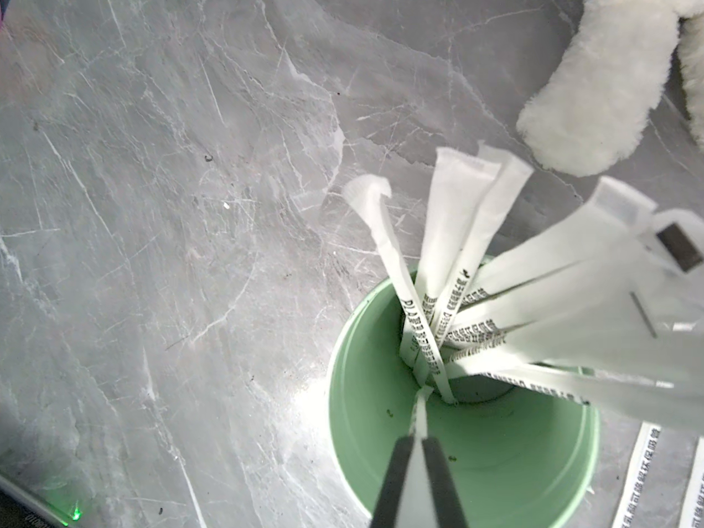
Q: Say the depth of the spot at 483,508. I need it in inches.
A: 6.0 inches
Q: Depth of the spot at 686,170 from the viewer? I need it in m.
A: 0.229 meters
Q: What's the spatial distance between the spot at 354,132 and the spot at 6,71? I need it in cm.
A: 36.4 centimeters
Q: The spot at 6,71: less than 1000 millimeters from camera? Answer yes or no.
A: yes
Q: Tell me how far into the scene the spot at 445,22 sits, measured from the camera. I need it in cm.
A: 27.9 centimeters
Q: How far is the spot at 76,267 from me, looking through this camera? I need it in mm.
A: 392 millimeters
